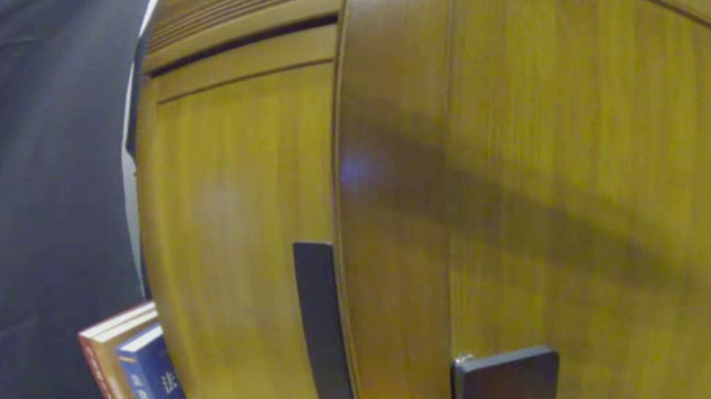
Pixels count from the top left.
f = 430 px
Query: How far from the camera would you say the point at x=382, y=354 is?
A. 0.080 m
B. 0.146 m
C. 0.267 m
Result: B
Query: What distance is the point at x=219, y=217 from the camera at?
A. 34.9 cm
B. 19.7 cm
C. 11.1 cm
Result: A
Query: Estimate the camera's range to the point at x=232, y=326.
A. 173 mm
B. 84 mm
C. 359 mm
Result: C
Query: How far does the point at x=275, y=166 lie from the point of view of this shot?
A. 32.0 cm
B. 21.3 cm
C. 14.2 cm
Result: A
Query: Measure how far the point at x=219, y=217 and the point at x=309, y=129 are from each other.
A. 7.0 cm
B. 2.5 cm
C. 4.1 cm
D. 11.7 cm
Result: D
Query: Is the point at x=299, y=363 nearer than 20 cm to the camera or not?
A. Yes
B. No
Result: B
